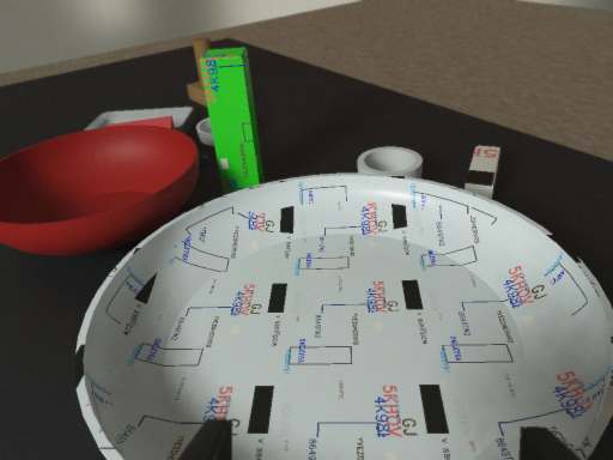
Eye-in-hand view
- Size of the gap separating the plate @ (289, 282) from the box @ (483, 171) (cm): 3.0
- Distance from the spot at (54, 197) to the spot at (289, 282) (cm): 21.2
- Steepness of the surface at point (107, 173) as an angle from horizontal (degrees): 38
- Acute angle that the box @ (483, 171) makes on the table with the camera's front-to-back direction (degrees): 24
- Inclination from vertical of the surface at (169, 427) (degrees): 67
